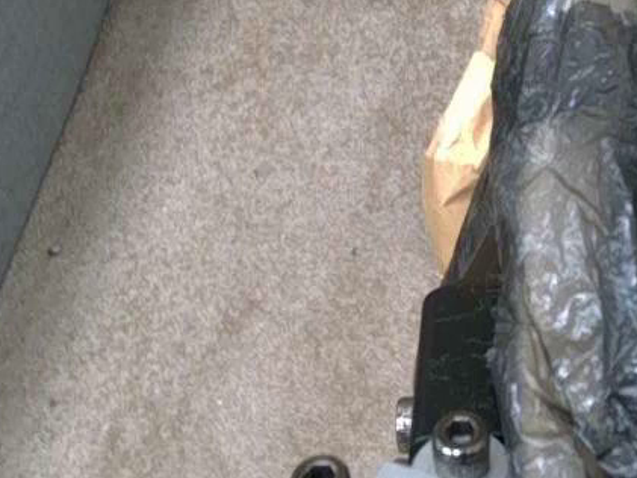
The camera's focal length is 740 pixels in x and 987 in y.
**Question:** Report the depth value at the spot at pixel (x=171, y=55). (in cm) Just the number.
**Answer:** 77.2

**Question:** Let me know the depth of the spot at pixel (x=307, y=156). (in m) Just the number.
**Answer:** 0.661

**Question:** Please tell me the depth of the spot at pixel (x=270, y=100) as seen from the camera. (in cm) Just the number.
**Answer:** 70.6

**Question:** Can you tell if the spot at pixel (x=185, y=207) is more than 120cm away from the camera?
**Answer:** No.

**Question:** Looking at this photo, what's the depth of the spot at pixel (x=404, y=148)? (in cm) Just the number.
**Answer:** 63.6

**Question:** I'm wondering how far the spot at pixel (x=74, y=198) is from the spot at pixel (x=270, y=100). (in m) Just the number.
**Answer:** 0.182

